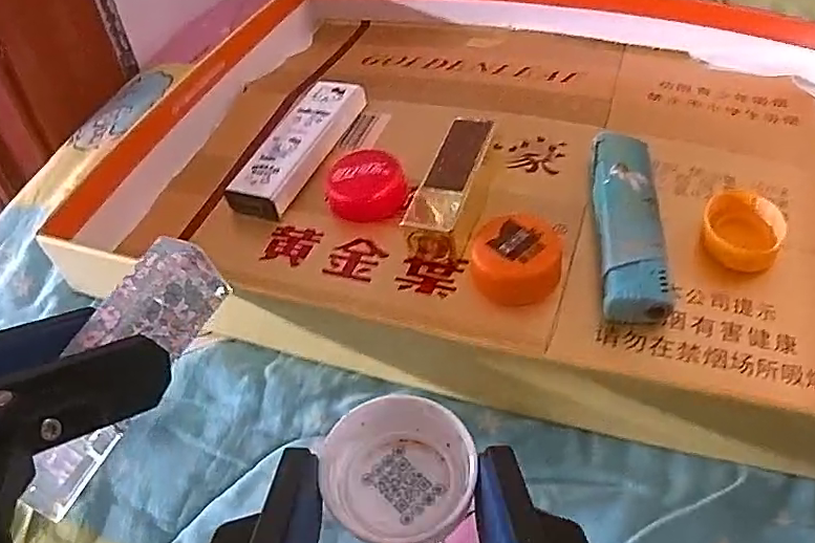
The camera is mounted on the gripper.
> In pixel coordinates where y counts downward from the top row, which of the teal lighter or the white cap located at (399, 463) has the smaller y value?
the teal lighter
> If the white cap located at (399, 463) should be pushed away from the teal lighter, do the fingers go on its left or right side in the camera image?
right
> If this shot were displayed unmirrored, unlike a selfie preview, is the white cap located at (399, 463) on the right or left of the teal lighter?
left
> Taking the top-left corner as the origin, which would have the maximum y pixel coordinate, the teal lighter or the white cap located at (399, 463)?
the white cap
